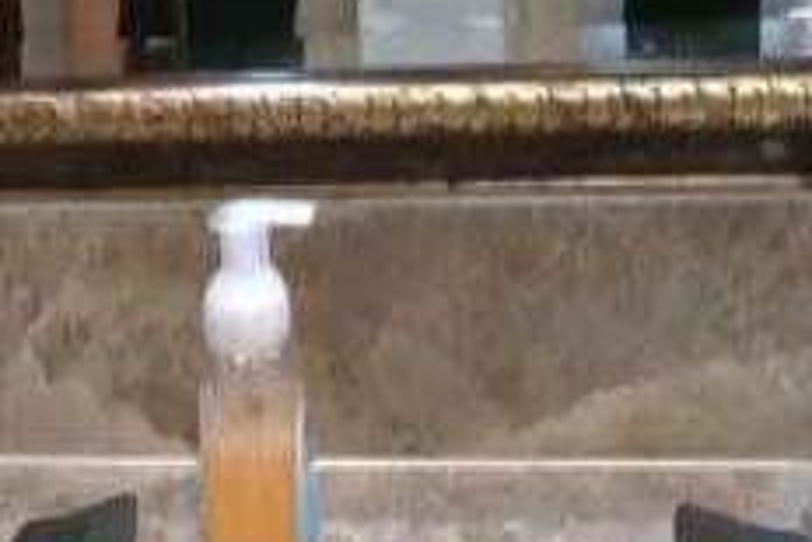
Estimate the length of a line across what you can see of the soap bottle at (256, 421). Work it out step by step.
Physical size ≈ 4.7 cm
Opposite edges: (201, 421), (302, 421)
Size in pixels = 302 − 201 = 101 px
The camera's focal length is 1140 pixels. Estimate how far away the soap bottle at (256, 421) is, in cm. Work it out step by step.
Depth = focal length × physical size ÷ size in pixels = 1140 × 4.7 ÷ 101 = 53.0 cm
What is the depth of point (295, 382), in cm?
53.1
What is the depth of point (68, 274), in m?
0.633
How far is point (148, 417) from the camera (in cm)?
64.1
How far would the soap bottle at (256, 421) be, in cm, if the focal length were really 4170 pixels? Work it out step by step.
Depth = focal length × physical size ÷ size in pixels = 4170 × 4.7 ÷ 101 = 194.0 cm
